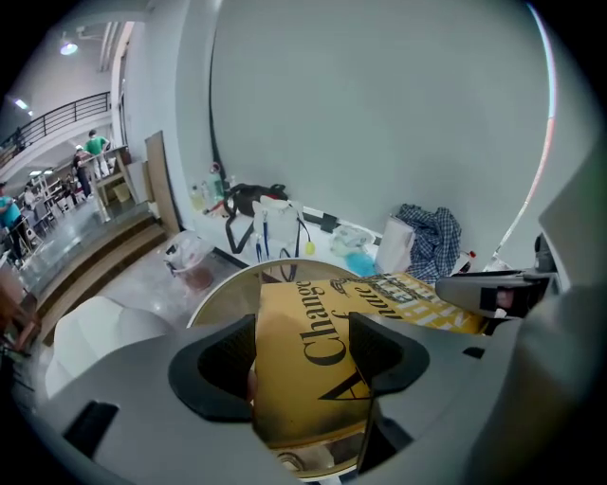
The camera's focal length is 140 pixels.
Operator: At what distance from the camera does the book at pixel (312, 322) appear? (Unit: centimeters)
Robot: 10.3cm
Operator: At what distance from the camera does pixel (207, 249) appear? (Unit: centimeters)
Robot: 76.5cm
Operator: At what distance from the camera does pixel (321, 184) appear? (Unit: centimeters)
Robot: 64.9cm
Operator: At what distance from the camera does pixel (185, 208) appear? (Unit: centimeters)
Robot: 97.3cm
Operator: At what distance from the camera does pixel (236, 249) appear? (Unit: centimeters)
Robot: 73.9cm
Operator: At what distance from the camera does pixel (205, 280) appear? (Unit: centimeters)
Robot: 86.4cm
